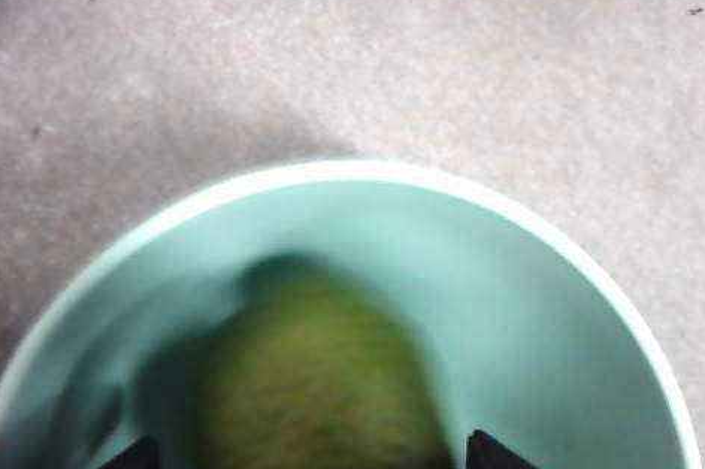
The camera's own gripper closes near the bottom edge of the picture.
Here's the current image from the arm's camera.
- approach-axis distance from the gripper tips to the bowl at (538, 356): 2.0 cm.
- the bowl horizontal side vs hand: Right.
